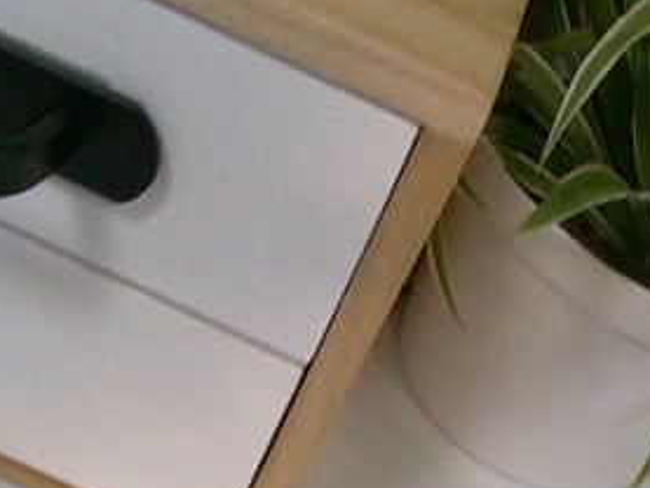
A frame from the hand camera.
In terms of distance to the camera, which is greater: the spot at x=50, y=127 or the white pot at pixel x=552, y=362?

The white pot at pixel x=552, y=362

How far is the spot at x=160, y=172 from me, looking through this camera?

Approx. 23.4 centimeters

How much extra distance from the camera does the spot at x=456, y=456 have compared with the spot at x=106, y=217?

Approx. 16.9 centimeters

